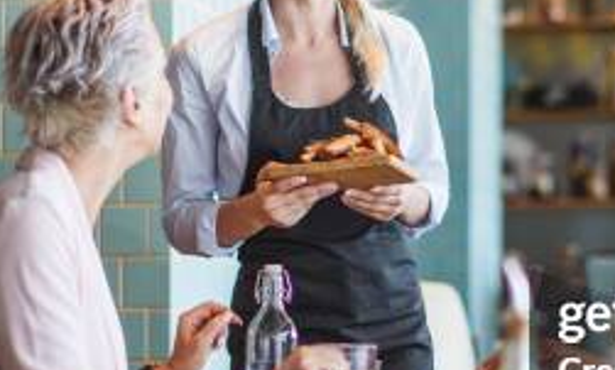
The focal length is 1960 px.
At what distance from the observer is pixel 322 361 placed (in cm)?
263

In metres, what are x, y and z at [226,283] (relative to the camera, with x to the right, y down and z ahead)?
(-0.23, 0.28, 5.52)

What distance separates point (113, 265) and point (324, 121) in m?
1.38

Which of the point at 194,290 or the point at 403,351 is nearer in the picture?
the point at 403,351

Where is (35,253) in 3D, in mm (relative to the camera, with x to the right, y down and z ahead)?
(-357, 90, 2589)

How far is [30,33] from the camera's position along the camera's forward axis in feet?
9.28

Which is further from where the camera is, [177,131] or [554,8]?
[554,8]

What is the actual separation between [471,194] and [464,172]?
108 millimetres

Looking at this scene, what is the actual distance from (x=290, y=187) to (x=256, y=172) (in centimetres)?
35

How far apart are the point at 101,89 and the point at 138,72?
71mm

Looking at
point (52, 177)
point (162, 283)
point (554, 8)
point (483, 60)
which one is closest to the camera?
point (52, 177)

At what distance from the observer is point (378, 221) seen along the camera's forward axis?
384cm

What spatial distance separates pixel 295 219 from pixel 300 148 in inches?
11.0

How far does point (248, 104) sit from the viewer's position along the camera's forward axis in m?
3.85

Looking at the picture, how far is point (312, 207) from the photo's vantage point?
3784 millimetres

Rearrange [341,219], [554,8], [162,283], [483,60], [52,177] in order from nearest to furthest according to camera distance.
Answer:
1. [52,177]
2. [341,219]
3. [162,283]
4. [483,60]
5. [554,8]

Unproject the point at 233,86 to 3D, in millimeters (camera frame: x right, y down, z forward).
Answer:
(-143, -192, 3839)

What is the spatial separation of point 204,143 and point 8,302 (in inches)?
54.4

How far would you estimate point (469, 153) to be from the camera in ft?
26.7

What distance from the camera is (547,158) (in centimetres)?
1072

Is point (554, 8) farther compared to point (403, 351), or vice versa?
point (554, 8)

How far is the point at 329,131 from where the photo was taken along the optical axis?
384cm

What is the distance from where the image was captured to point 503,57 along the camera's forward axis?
10924 millimetres
